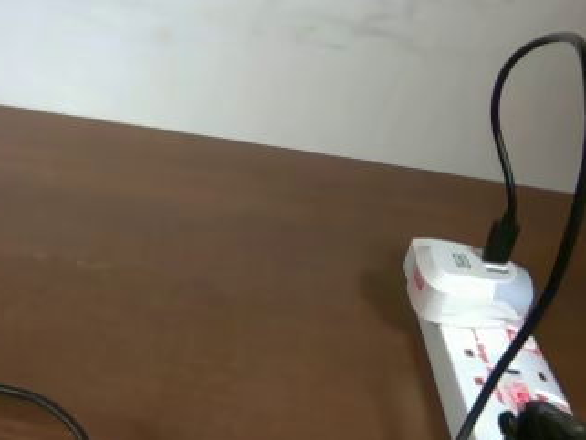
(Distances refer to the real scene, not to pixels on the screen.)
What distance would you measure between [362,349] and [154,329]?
5.12 inches

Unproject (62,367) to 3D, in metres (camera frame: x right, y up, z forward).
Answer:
(-0.126, -0.081, 0.314)

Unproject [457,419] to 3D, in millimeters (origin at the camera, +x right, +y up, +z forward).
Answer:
(87, -107, 330)

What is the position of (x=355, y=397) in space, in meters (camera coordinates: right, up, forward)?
(0.034, -0.100, 0.342)

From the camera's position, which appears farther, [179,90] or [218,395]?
[179,90]

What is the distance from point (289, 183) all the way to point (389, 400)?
0.861 feet

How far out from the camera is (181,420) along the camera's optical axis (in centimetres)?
30.2

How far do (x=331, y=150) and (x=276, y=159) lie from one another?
68mm

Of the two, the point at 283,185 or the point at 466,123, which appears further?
the point at 466,123

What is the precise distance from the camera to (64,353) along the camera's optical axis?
1.060ft

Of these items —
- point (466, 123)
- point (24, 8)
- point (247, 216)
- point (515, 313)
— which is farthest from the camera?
point (466, 123)

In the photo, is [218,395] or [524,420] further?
[218,395]

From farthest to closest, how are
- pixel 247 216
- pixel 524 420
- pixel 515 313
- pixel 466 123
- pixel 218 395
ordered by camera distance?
pixel 466 123, pixel 247 216, pixel 515 313, pixel 218 395, pixel 524 420

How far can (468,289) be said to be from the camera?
1.188 feet

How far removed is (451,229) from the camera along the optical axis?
1.789ft

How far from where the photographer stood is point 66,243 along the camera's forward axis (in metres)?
0.411

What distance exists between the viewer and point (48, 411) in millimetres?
288

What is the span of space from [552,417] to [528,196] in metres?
0.591

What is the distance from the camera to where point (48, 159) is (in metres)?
0.511

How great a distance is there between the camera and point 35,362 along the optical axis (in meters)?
0.313

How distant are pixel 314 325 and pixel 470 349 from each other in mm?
94

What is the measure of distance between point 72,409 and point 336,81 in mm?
416

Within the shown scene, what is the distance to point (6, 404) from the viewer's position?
0.286 meters
